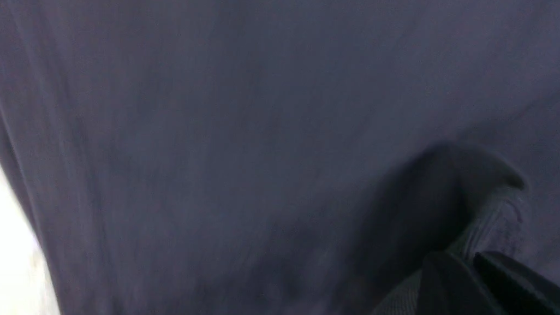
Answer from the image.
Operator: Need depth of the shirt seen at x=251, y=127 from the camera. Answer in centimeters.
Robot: 20 centimeters
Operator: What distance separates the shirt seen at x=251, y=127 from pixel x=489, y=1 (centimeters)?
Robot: 13 centimeters
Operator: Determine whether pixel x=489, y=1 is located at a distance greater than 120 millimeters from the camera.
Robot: yep
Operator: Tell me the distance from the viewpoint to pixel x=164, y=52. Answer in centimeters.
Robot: 19 centimeters
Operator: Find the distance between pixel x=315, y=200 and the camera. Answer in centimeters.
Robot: 22 centimeters
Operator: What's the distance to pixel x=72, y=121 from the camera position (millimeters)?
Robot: 181 millimeters
